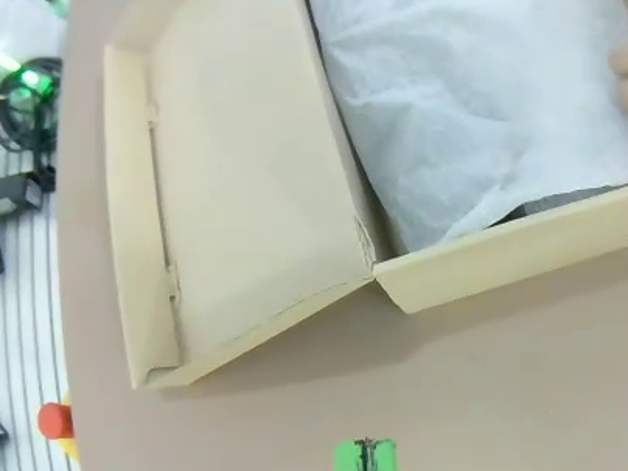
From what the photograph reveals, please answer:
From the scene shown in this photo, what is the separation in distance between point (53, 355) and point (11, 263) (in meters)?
0.17

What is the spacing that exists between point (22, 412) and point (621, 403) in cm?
66.6

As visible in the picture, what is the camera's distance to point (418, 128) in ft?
1.04

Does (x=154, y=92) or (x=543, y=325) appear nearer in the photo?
(x=543, y=325)

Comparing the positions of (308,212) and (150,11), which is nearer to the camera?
(308,212)

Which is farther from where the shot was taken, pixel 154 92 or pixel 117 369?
pixel 154 92

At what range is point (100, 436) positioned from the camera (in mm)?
436

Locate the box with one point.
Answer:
[557, 237]

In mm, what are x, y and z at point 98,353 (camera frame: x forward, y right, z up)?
(460, -189, -98)

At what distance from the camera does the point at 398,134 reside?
33.1cm

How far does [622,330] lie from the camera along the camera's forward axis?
1.103ft

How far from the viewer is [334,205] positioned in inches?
11.90

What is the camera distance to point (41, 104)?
731 millimetres

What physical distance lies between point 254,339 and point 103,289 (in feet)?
0.69

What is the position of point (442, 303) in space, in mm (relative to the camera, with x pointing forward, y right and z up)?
(381, 88, -47)

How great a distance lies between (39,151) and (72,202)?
27.4cm

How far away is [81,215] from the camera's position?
51.1 cm

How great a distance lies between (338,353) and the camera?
394mm
